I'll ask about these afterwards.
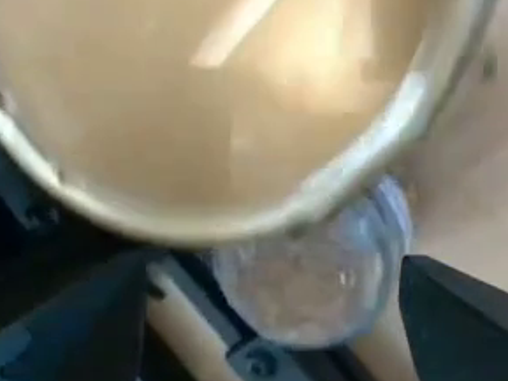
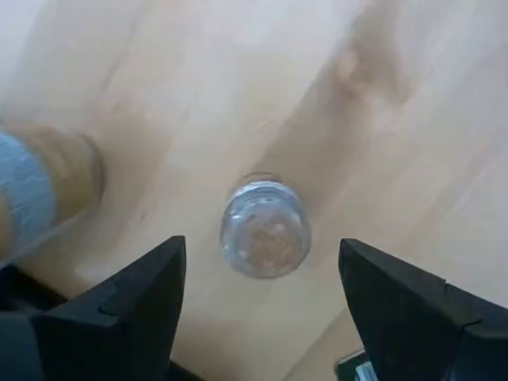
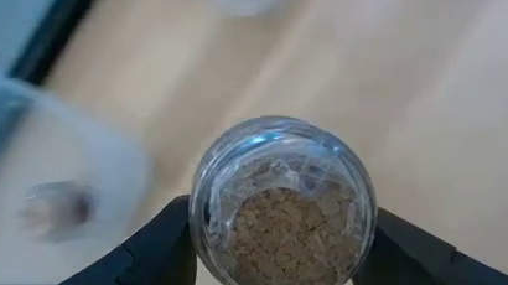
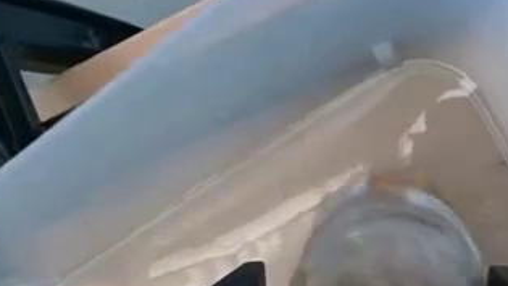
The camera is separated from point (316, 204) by 0.159 metres.
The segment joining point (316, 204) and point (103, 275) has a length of 0.083 metres.
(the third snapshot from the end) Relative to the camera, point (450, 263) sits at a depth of 0.211 metres.
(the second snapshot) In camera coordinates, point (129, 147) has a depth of 0.191 metres.
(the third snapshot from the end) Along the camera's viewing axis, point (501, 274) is 0.213 metres out.
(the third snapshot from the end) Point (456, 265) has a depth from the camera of 0.211 metres.
